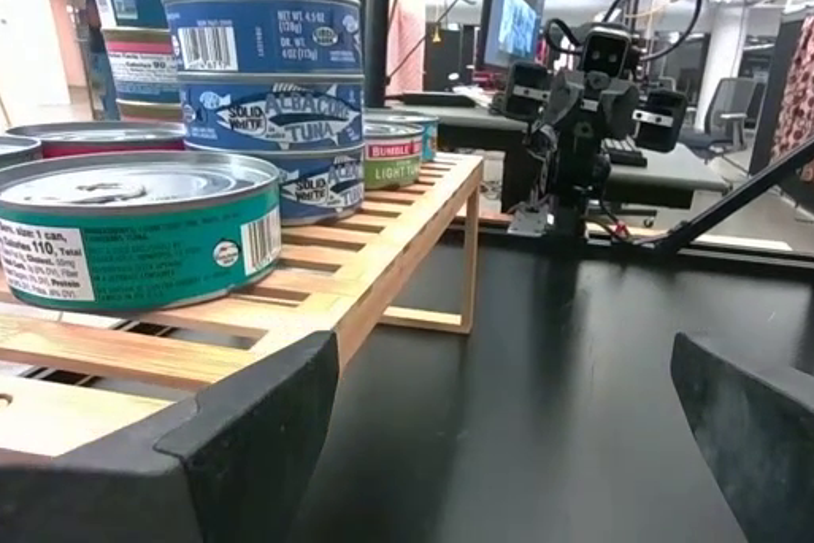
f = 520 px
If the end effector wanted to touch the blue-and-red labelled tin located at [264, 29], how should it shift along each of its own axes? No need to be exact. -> Shift 89 mm to the left, 73 mm up and 124 mm forward.
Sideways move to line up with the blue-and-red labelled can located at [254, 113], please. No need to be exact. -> 96 mm to the left, approximately.
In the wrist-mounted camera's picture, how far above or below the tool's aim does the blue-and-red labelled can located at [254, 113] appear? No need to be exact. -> Nudge it 41 mm up.
